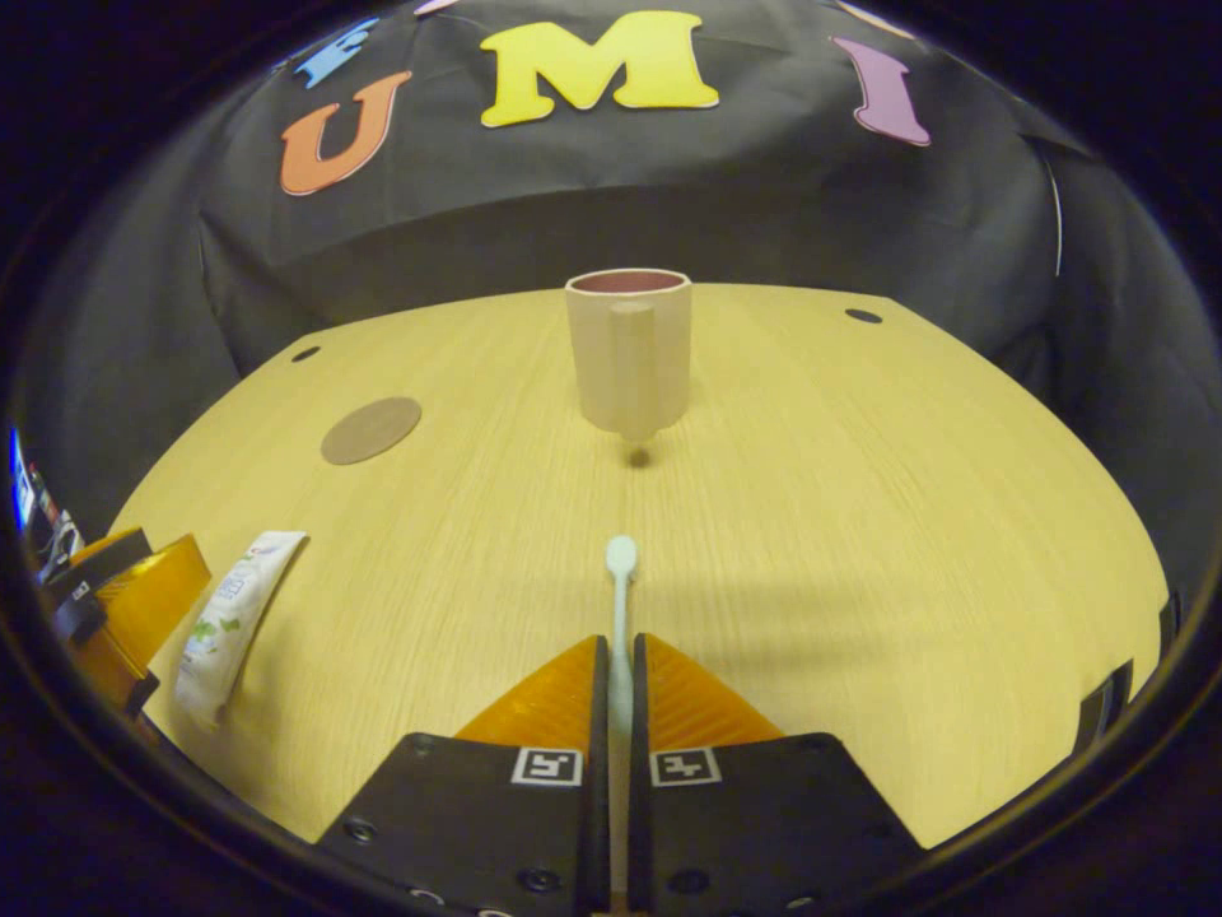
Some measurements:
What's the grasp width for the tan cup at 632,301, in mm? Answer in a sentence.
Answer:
Edge to edge, the tan cup at 632,301 spans 70 millimetres.
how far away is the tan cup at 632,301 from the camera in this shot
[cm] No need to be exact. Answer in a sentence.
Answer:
Looking through the camera, the tan cup at 632,301 is about 20 centimetres away.
